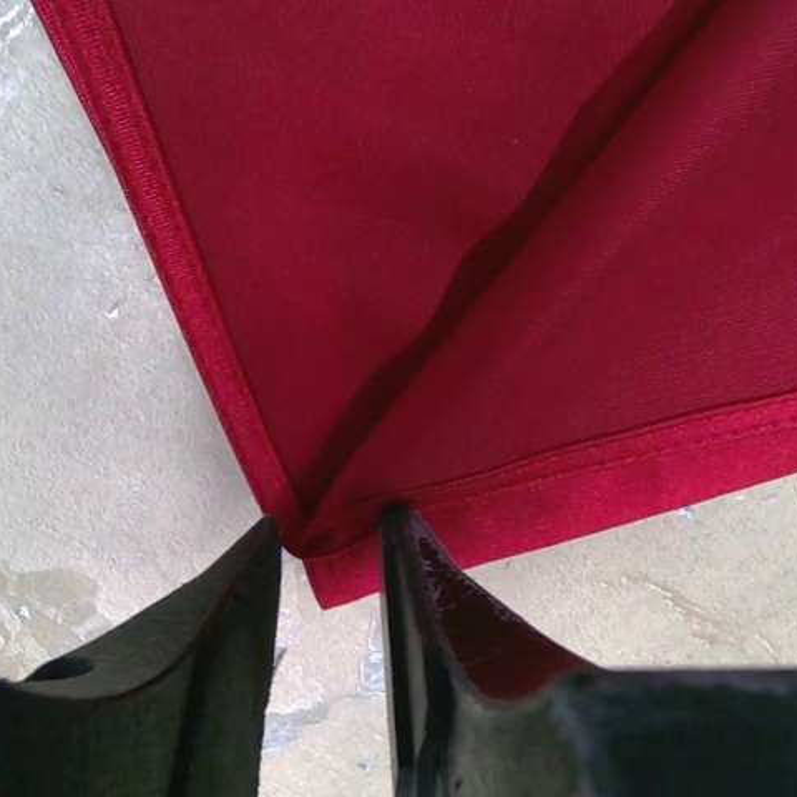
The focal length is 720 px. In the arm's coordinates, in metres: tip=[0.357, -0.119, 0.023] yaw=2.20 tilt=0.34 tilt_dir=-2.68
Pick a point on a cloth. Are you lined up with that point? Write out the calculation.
Cloth: at (605, 256)
Spot straight below the gripper: (341, 504)
Gap right in the image: about 0.049 m
Gap up in the image: about 0.054 m
Image right, in the arm's axes = (cos(yaw), sin(yaw)) = (cos(2.20), sin(2.20)) = (-0.589, 0.808)
Image up, in the arm's axes = (-sin(yaw), cos(yaw)) = (-0.808, -0.589)
Move = gap right * image right + gap up * image up = 0.049 * (-0.589, 0.808) + 0.054 * (-0.808, -0.589) = (-0.072, 0.008) m
Target = tip + move = (0.357, -0.119) + (-0.072, 0.008) = (0.285, -0.111) m
Distance to move = sqrt((-0.072)^2 + 0.008^2) = 0.072 m
Lined up (within 0.02 m)? 0.072 >= 0.02, so no
